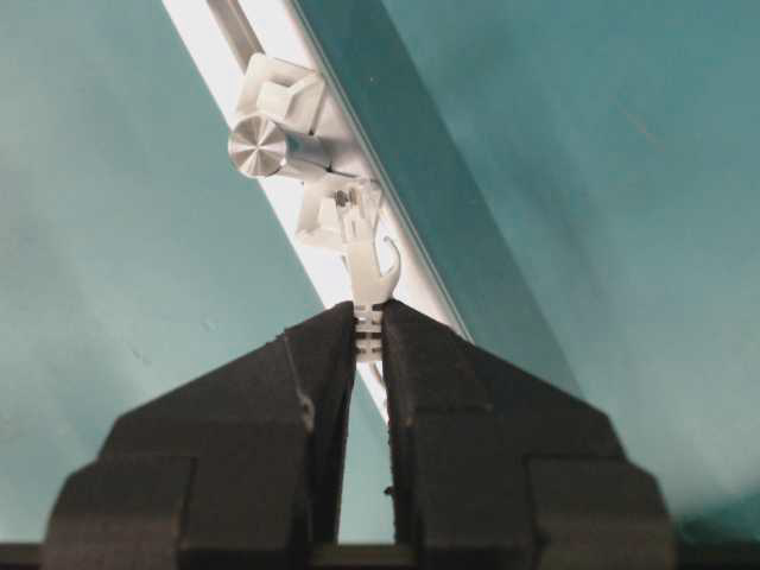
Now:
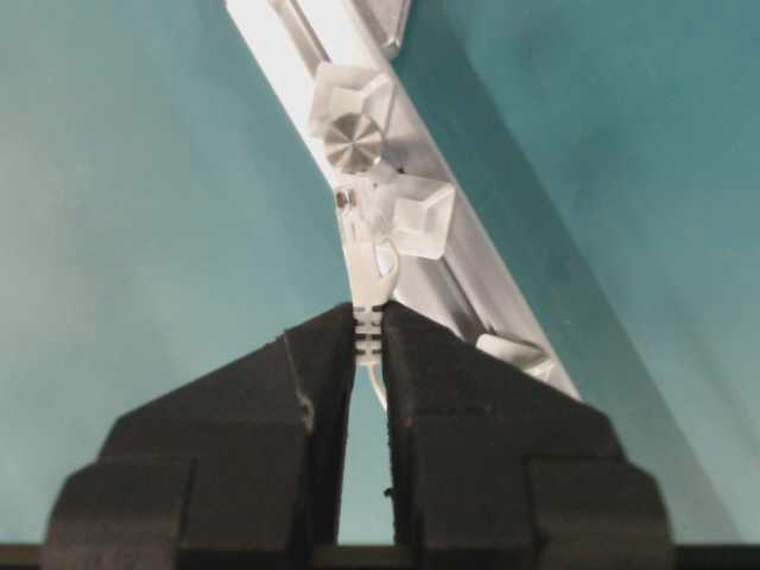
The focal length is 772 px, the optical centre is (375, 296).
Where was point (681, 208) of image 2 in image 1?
out of view
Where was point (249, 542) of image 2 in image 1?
on the gripper
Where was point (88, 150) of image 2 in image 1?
out of view
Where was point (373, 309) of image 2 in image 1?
moved
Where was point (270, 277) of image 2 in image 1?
[82, 26]
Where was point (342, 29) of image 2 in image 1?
out of view
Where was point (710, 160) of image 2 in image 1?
out of view
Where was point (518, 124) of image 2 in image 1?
out of view
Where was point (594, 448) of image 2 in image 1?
on the gripper
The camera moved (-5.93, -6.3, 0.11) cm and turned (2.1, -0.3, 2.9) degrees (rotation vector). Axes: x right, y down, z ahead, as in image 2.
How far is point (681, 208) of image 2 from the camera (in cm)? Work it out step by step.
Same point in image 1: out of view, so can't triangulate
Depth ≈ 22.3 cm
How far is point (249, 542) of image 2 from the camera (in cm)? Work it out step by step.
Same point in image 1: it moves with the camera, so can't triangulate
Depth ≈ 7.0 cm
